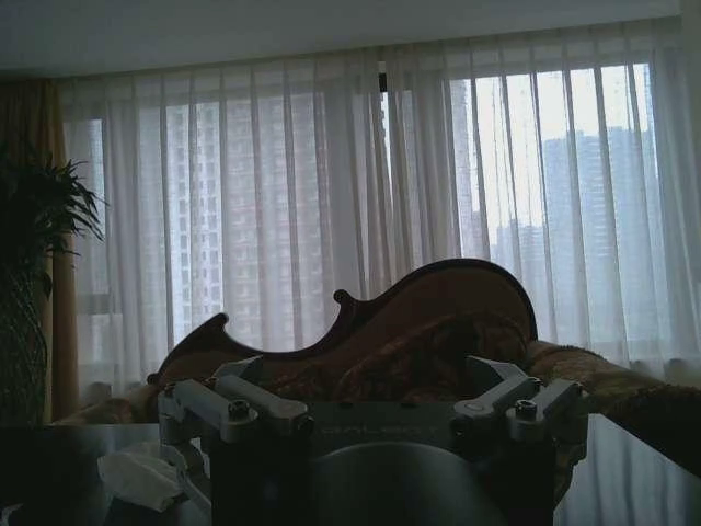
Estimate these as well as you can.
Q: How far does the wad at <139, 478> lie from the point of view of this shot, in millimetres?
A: 399 millimetres
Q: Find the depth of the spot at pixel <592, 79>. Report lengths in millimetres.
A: 2327 millimetres
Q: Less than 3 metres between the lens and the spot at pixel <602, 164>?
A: Yes
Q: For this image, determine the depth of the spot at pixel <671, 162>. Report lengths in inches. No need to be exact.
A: 90 inches
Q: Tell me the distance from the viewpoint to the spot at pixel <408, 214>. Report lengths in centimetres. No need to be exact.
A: 238 centimetres
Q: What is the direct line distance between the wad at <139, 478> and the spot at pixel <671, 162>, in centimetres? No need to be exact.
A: 280 centimetres
